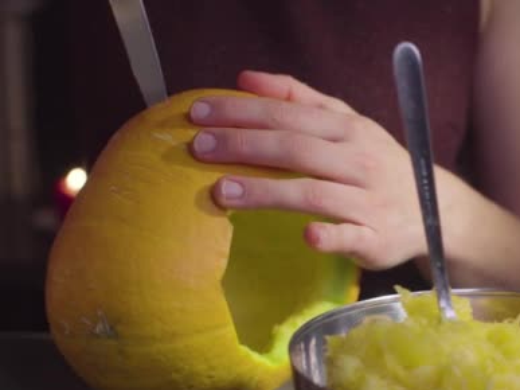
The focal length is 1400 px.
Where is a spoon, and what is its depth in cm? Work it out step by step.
Location: (422, 160)
Opposite edges: (403, 42), (446, 319)
Apparent size = sqrt((446 - 403)^2 + (319 - 42)^2) = 280 px
True size ≈ 15.5 cm
Depth = focal length * true size / apparent size = 1400 * 15.5 / 280 = 77.5 cm
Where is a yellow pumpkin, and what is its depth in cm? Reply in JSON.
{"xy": [180, 277], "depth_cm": 79.5}
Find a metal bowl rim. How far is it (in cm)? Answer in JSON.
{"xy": [509, 292], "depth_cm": 83.9}
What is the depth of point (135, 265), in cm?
79.6
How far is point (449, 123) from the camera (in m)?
1.249
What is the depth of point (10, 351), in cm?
98.3
